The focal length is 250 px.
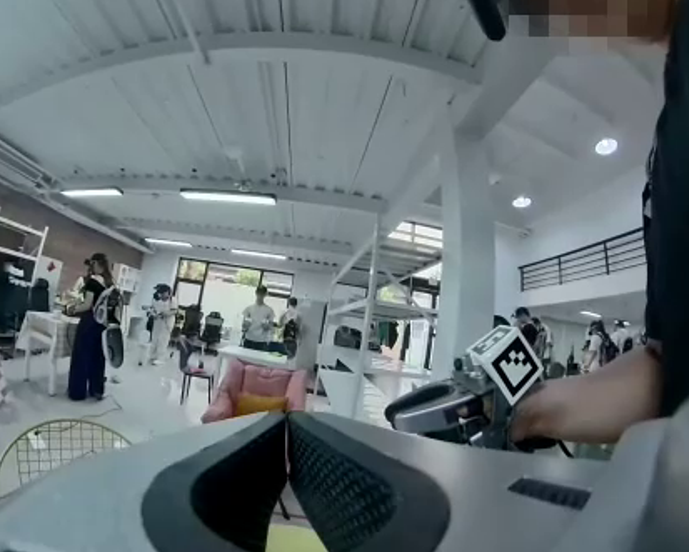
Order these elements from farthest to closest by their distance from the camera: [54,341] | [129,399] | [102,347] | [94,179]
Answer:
1. [94,179]
2. [129,399]
3. [102,347]
4. [54,341]

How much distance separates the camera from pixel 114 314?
1878 mm

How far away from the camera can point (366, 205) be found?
3.275 metres

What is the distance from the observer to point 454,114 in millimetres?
1680

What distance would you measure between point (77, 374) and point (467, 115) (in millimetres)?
4080

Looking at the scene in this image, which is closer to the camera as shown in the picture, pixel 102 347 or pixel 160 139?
pixel 102 347

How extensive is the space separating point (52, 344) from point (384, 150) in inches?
150.40

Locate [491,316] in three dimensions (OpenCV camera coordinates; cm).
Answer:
(86.6, 22.3, 143.6)

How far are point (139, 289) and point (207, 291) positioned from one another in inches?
60.90

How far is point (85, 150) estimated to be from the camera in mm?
2026

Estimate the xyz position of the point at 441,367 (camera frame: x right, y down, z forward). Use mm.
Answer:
(583, 529, 1446)

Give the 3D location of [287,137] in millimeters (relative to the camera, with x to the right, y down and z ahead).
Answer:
(-499, -1350, 2244)

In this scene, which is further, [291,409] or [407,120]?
[407,120]

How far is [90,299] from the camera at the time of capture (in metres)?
1.746

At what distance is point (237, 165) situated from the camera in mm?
2712

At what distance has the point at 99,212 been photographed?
343.0cm

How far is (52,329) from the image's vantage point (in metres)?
1.408

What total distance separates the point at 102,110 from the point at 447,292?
11.242ft

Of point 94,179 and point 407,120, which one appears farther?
point 94,179

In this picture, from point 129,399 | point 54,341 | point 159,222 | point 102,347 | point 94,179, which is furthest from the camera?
point 159,222

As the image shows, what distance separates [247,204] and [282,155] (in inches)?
52.39

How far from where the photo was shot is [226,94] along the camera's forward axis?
1.674 m

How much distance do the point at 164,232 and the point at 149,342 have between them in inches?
82.73
